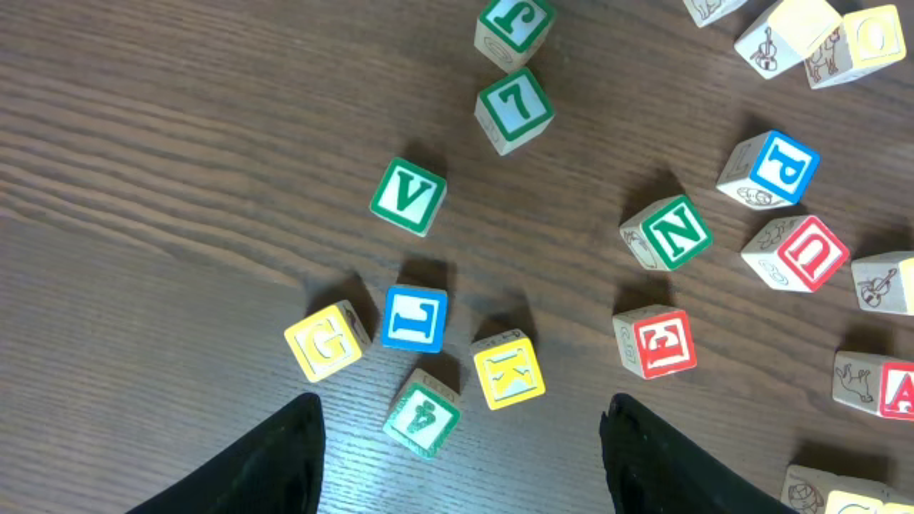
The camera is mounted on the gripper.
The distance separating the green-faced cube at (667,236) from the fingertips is 7.2 in.
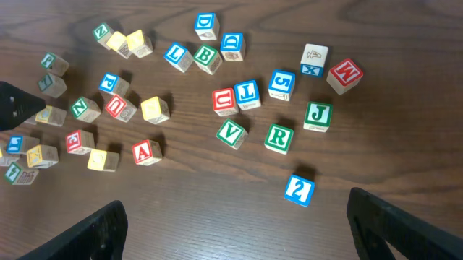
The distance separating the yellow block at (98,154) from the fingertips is 13.2 in.
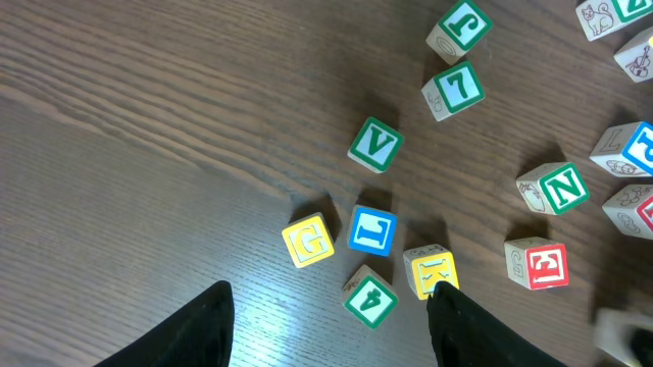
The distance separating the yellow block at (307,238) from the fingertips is 5.6 in.
